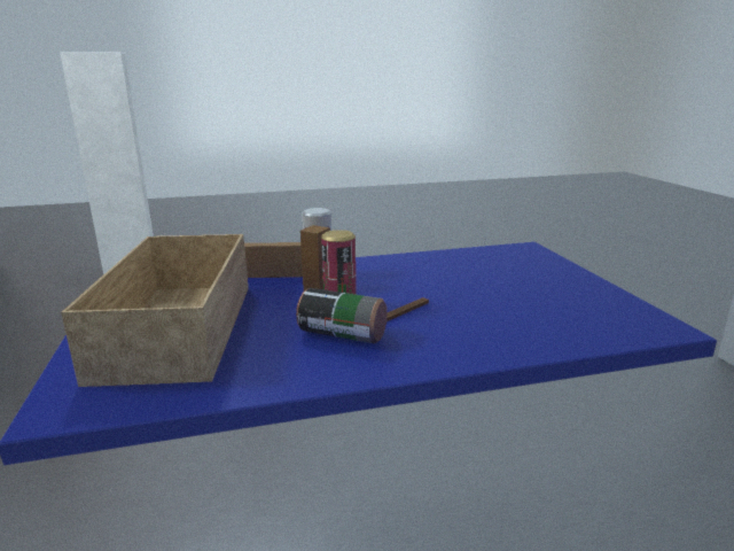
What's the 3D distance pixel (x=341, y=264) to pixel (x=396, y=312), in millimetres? 122
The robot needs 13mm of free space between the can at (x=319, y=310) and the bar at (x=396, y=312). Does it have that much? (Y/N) Y
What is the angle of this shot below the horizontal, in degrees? 21
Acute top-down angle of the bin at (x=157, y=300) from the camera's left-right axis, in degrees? 86
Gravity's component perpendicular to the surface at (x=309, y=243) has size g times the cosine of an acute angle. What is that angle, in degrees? 90
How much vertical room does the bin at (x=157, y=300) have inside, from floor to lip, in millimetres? 99
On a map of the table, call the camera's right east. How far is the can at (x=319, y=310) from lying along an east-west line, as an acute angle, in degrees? 21
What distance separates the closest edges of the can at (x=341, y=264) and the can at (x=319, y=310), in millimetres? 15
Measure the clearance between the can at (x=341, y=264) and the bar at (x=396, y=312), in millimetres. 40
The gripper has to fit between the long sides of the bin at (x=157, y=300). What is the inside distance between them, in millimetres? 159
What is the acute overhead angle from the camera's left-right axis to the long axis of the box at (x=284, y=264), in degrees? 1
